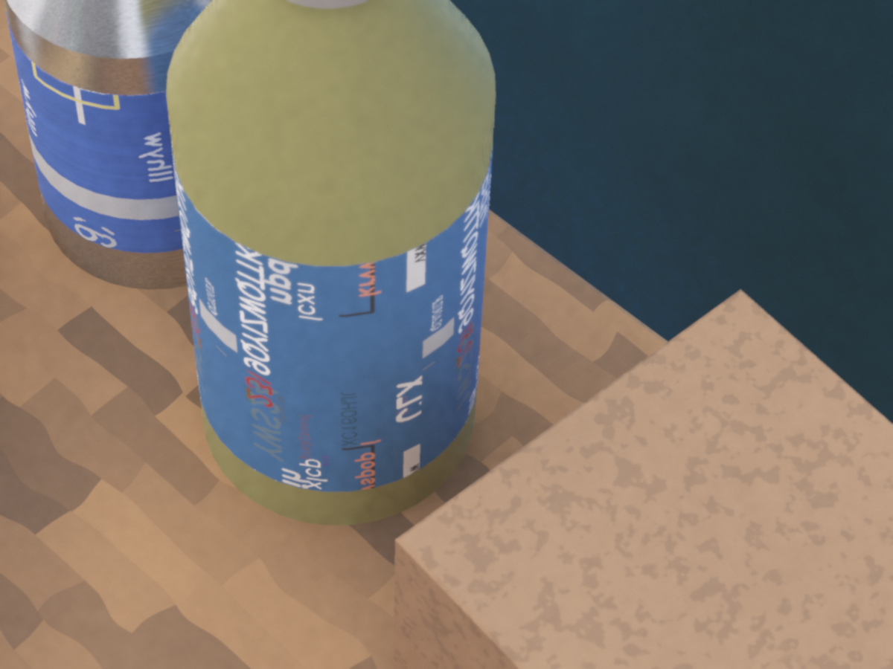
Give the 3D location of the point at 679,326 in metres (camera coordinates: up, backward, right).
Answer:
(0.004, -1.221, 0.121)

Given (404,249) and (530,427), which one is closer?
(404,249)

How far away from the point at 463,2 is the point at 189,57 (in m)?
0.74

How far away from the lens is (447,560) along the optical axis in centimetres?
44.8

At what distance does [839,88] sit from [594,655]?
611 millimetres

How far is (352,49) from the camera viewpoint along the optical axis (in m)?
0.43

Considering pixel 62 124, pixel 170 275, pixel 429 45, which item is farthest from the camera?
pixel 170 275

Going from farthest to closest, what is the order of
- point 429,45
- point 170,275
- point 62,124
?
point 170,275, point 62,124, point 429,45

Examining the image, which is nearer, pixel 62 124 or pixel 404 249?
pixel 404 249

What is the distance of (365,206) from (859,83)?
1.945 feet

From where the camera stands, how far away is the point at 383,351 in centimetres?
48.1

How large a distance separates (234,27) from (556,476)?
0.353ft

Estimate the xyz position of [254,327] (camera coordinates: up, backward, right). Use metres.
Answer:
(0.001, -0.478, -0.039)

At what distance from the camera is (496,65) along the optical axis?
1.19m

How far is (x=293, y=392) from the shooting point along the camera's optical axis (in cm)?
49.2

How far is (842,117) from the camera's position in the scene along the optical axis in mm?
1018

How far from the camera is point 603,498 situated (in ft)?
1.50

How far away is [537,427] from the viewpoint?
553 millimetres

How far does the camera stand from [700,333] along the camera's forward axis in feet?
1.57

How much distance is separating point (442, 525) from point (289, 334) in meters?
0.05

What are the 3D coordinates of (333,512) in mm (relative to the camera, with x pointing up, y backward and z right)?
(-40, -531, -26)

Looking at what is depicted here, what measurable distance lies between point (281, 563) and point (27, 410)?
7.3 cm
